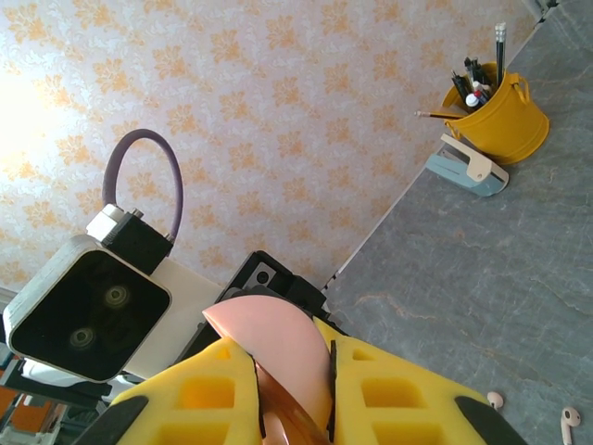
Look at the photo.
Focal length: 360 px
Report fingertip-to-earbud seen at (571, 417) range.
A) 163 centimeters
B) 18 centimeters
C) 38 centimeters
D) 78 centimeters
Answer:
C
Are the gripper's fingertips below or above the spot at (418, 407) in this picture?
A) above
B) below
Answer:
A
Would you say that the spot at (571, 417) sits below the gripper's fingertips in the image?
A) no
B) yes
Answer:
B
